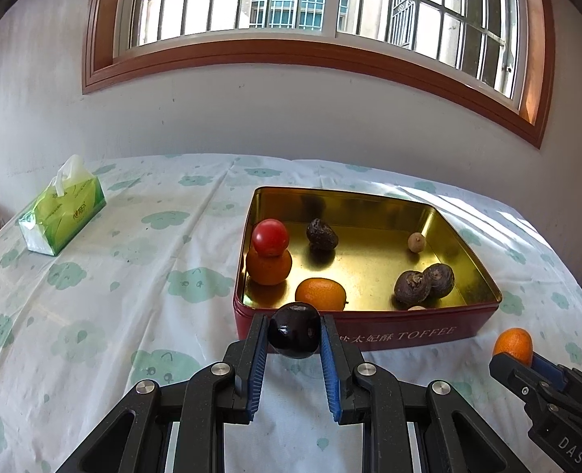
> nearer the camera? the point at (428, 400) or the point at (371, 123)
The point at (428, 400)
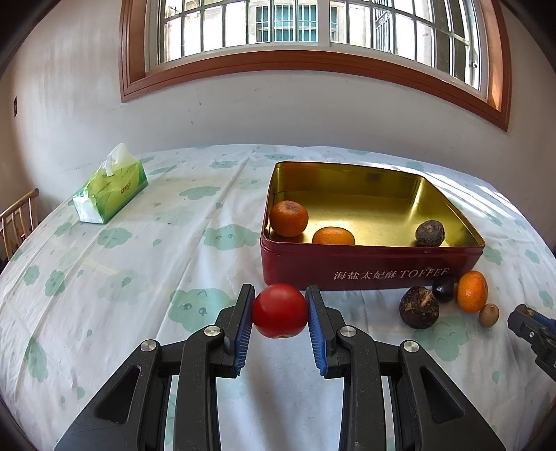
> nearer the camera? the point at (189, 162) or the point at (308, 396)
The point at (308, 396)
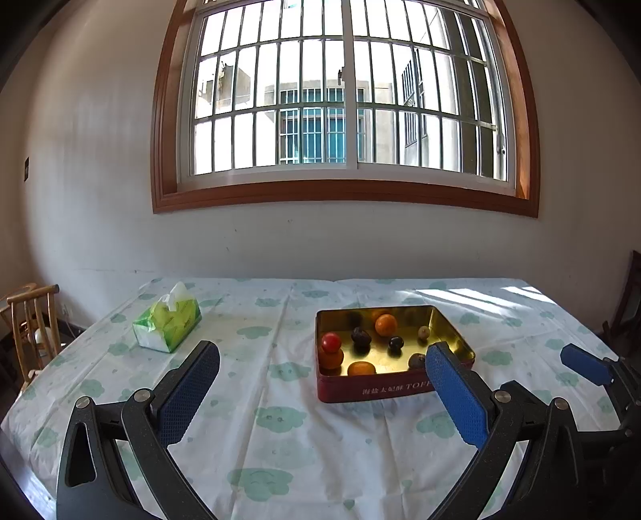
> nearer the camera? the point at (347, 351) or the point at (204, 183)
The point at (347, 351)
